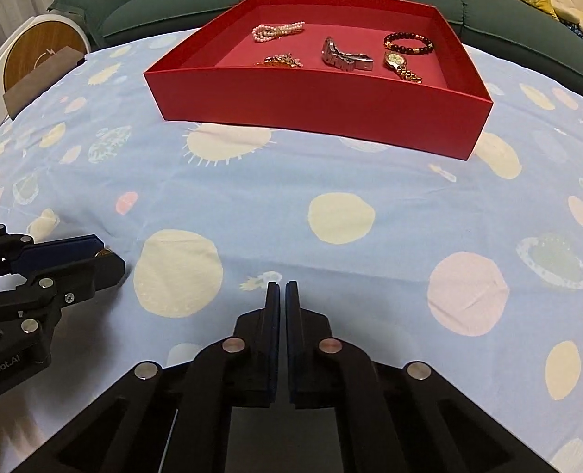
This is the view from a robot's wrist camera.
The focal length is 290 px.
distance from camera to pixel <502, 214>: 13.9 cm
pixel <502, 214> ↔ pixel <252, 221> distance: 15.1 cm
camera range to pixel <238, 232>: 14.9 cm
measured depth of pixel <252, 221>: 15.2 cm
